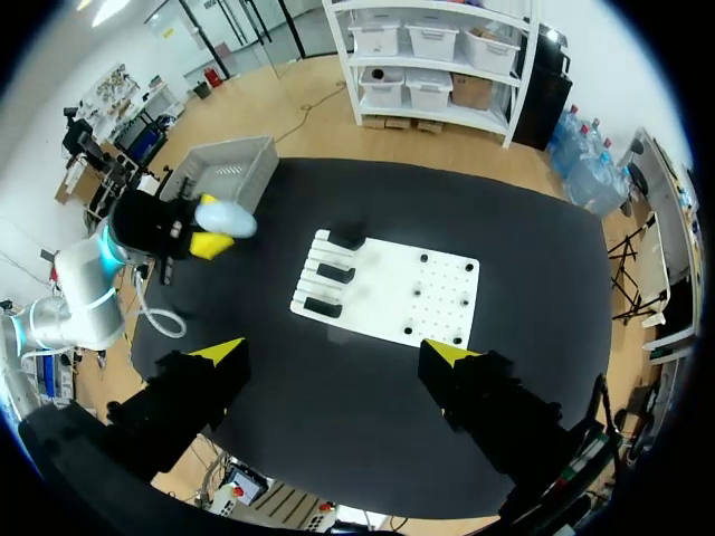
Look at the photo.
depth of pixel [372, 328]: 14 in
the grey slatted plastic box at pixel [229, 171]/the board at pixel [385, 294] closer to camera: The board
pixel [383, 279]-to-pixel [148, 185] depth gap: 55 in
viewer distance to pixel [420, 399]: 12 in
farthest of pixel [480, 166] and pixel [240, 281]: Pixel [480, 166]
